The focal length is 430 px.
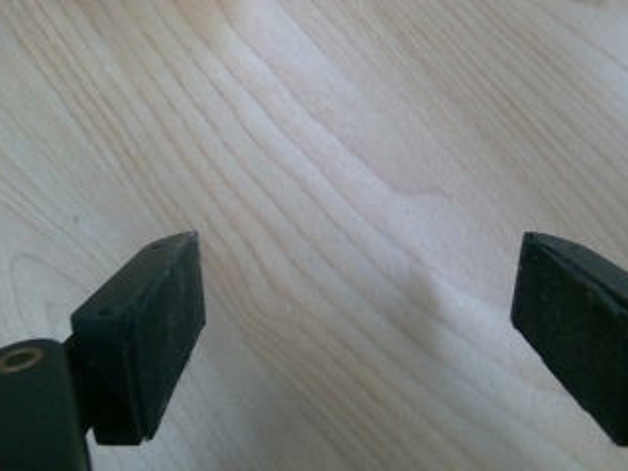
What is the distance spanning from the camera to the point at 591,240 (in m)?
0.143

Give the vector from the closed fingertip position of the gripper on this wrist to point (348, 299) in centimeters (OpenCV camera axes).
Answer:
(0.0, 1.5, 3.2)

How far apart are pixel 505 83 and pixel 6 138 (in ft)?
0.596

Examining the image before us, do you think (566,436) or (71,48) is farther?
(71,48)

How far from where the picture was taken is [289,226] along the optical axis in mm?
148

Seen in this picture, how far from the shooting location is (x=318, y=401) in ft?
0.461

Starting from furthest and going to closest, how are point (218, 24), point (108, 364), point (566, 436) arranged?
1. point (218, 24)
2. point (566, 436)
3. point (108, 364)

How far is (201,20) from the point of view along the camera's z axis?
0.524 feet

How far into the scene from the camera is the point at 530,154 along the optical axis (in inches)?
5.84

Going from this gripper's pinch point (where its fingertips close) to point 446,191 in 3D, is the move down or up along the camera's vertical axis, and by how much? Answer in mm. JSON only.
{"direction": "up", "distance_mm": 22}

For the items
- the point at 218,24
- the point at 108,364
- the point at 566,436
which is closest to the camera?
the point at 108,364

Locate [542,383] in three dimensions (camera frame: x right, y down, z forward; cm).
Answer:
(7.6, 4.9, 13.8)

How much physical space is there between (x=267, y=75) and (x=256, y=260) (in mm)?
67

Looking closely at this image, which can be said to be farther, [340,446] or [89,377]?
[340,446]

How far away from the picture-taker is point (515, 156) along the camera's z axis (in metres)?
0.148

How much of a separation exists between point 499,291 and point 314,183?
0.073 metres

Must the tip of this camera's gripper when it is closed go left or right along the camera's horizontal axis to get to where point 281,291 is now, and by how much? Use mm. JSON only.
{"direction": "left", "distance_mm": 23}

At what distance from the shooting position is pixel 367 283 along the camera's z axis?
0.145 meters

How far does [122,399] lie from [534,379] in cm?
12.8

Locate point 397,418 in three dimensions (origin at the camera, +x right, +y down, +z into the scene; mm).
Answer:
(27, 60, 139)

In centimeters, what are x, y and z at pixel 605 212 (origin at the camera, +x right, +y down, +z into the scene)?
(10.1, -0.8, 14.4)

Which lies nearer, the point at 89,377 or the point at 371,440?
the point at 89,377

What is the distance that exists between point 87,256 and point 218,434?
0.248ft

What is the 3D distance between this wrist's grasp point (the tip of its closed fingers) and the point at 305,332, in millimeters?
43

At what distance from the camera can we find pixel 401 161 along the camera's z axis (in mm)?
150

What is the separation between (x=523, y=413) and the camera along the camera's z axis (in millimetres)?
137

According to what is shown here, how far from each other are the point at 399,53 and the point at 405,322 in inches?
3.80
